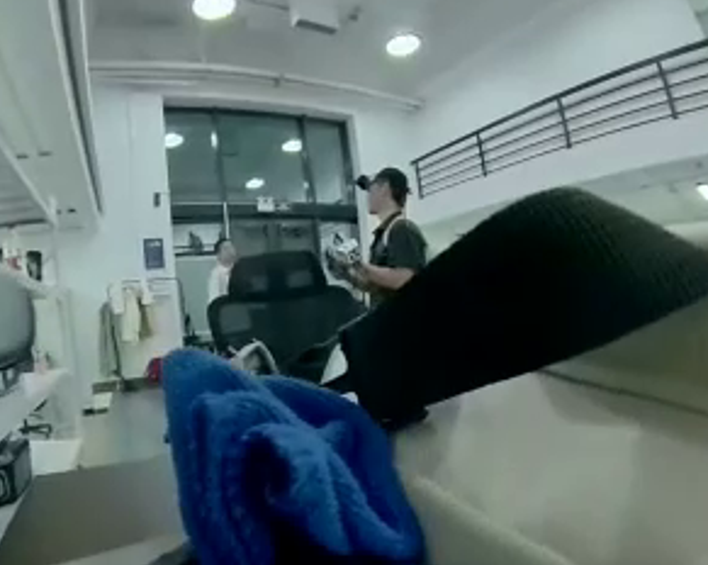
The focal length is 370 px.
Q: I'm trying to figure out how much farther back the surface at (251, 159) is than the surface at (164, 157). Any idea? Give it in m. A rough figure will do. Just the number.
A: 1.0
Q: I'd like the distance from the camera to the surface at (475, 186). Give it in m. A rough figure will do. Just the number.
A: 6.3
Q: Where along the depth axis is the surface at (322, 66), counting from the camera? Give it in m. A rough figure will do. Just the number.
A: 6.0
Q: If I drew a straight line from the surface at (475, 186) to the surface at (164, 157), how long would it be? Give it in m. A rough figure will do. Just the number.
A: 4.9
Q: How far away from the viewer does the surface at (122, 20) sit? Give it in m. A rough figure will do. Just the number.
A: 4.2
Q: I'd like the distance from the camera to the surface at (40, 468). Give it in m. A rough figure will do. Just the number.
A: 1.1
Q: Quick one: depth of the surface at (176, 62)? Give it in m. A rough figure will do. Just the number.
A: 4.7
